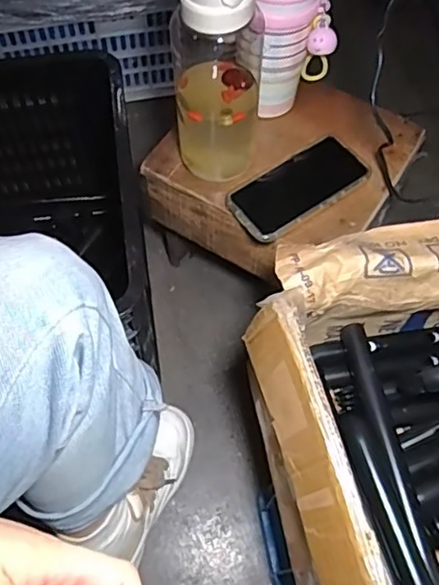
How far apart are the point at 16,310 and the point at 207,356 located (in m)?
0.498

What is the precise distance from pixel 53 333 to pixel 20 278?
44 mm

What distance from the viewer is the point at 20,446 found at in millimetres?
411

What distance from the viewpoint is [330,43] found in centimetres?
63.5

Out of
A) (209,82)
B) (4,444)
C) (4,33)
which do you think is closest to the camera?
(4,444)

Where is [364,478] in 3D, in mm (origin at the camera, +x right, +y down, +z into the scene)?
(119, 153, 497)

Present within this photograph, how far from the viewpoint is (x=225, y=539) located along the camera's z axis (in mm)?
749

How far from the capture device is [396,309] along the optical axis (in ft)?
1.756

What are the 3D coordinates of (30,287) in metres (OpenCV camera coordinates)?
(-0.127, -0.004, 0.385)

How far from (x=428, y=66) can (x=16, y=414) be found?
37.58 inches

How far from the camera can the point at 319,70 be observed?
0.703m

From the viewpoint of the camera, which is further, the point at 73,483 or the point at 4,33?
the point at 4,33

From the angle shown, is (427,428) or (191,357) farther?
(191,357)

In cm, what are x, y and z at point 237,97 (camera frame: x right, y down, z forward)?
(1.9, -20.7, 61.4)

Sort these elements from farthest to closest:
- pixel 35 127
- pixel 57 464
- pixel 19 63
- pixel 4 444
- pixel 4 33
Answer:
pixel 4 33 > pixel 35 127 > pixel 19 63 > pixel 57 464 > pixel 4 444

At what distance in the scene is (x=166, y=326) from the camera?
885mm

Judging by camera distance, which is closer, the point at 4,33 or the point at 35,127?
the point at 35,127

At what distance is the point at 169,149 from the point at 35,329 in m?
0.385

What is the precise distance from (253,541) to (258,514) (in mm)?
33

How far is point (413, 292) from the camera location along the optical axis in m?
0.520

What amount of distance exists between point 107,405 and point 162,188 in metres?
0.325

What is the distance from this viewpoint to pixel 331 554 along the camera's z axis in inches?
16.95

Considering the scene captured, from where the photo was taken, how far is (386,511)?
48.8cm
